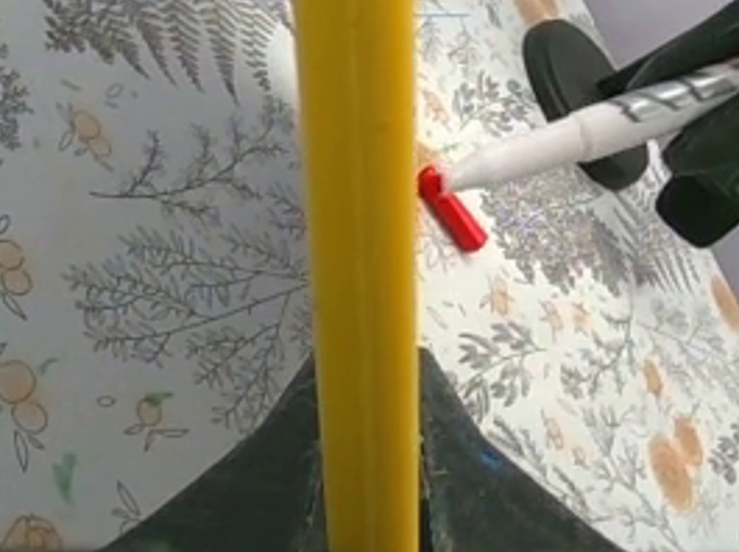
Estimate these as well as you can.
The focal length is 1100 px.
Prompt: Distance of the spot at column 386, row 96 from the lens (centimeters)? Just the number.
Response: 6.3

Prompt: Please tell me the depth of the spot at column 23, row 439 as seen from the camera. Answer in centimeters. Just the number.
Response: 27.5

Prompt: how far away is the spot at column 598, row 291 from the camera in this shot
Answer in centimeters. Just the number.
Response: 58.1

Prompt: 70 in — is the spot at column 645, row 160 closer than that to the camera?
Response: Yes.

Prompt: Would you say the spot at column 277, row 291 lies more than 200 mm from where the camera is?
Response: Yes.

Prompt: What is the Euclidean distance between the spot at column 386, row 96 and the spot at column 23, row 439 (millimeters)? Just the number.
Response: 234

